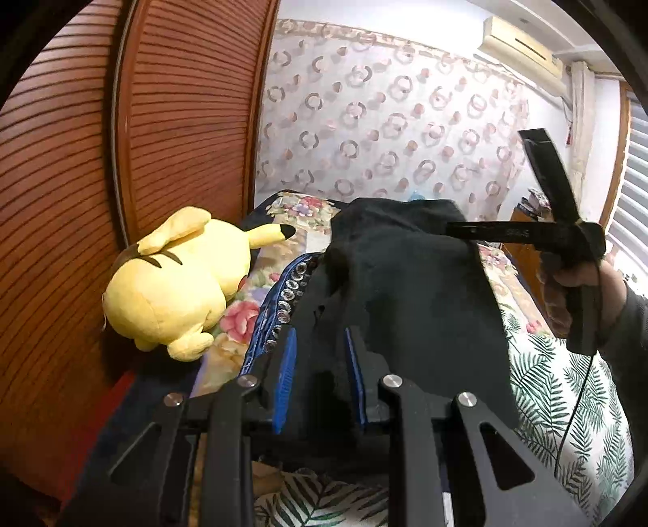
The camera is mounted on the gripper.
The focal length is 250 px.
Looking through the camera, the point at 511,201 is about 66 in away.
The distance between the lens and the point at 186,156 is 22 in.
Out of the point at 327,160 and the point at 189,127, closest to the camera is the point at 189,127.
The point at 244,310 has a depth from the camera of 22 in.
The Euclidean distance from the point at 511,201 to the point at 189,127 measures 92 in.
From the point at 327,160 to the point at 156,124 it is 61 in.
